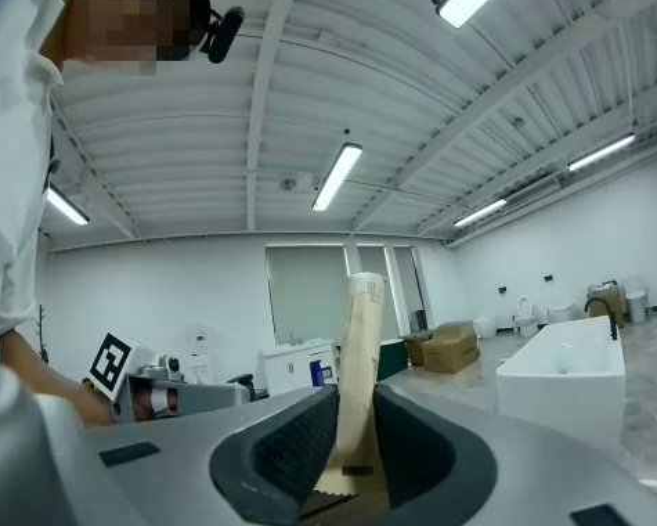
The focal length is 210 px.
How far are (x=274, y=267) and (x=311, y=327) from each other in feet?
4.12

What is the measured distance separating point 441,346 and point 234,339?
10.616 feet

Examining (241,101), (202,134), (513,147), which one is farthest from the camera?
(513,147)

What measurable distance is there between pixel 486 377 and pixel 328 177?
10.289 ft

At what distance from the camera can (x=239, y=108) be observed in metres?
1.62

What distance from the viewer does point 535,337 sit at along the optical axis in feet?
4.06

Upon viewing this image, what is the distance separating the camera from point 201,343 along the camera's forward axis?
2.67m

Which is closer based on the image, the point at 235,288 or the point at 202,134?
the point at 202,134

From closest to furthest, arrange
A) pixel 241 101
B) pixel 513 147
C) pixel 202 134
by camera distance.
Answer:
pixel 241 101
pixel 202 134
pixel 513 147

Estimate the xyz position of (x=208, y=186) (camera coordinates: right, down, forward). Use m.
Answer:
(-1.582, -1.016, 2.534)

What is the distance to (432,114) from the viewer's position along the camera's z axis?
6.015ft

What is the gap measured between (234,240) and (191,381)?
7.654 feet

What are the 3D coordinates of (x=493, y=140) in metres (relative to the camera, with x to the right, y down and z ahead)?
(2.115, -1.705, 2.078)

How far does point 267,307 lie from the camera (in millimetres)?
3437

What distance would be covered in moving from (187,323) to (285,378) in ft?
5.73

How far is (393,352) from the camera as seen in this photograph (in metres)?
3.23

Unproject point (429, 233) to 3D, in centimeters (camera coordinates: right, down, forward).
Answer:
(252.8, -79.2, 486.8)

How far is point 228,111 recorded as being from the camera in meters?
1.62

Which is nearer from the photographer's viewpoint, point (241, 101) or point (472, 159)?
point (241, 101)

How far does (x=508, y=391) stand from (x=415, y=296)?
3.97 metres

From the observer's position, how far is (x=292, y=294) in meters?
3.69

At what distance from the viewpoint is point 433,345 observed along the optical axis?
2.84 m

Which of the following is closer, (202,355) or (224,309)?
(202,355)
